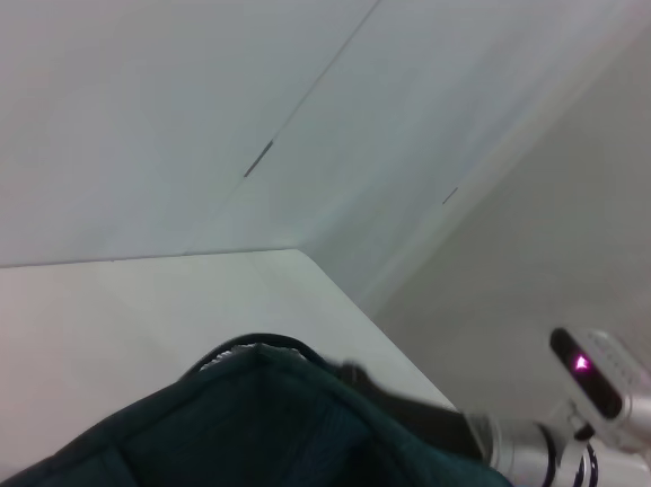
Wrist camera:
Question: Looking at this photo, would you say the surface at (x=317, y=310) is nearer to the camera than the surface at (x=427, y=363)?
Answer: yes

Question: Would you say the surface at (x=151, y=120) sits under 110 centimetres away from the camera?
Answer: yes

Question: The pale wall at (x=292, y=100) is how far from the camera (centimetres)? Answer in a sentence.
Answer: The range from the camera to the pale wall at (x=292, y=100) is 58.6 centimetres.

